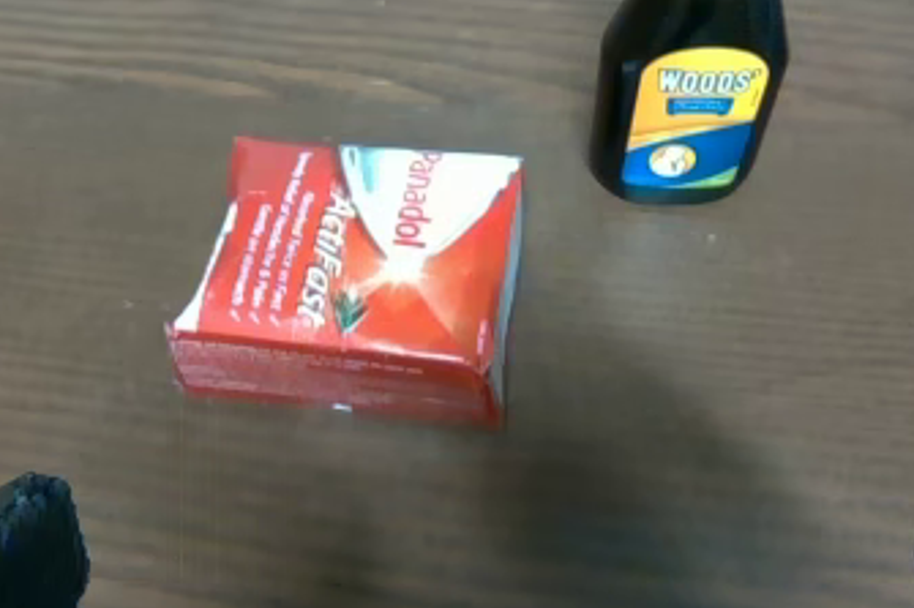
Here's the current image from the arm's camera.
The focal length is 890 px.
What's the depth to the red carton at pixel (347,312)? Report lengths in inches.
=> 8.6 in
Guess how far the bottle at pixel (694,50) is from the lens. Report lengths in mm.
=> 234 mm
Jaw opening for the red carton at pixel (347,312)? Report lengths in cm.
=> 7.7 cm
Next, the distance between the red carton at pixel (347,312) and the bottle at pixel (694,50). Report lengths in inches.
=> 4.4 in
